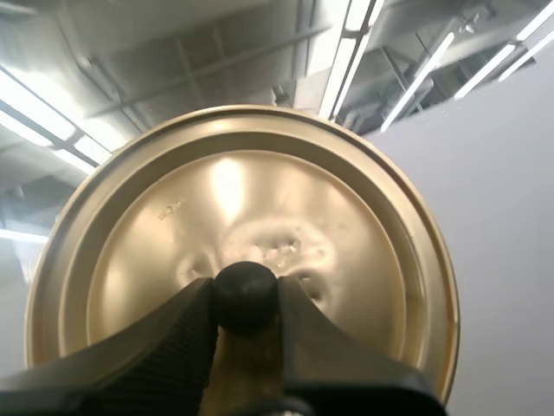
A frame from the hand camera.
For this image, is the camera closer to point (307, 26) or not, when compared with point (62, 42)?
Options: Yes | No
No
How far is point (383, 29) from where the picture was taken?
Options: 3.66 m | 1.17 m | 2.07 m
2.07 m
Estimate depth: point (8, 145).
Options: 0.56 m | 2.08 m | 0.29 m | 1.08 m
2.08 m
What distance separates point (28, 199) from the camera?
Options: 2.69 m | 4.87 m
2.69 m
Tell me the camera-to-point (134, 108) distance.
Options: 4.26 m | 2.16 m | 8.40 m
2.16 m
